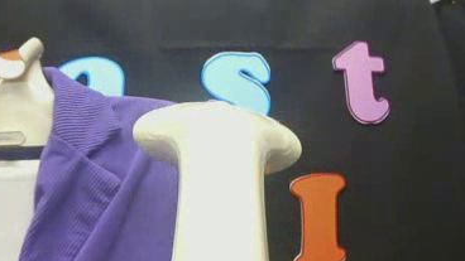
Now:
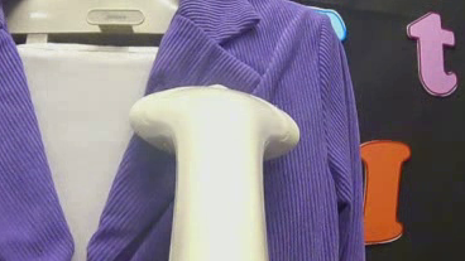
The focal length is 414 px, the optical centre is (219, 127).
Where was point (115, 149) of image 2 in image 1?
[14, 245]
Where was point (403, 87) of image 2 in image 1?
[333, 120]
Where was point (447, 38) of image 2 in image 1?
[376, 65]
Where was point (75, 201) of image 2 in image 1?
out of view
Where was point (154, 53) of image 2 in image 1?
[36, 167]
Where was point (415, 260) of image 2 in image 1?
out of view
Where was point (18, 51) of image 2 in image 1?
out of view
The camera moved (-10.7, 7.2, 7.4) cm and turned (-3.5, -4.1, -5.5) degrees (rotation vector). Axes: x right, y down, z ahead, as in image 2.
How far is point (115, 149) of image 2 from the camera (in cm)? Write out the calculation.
In image 1: (14, 245)
Lens distortion: too large to triangulate
Depth ≈ 30.0 cm
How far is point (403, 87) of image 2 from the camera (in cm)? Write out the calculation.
In image 1: (333, 120)
Lens distortion: too large to triangulate
Depth ≈ 111.6 cm
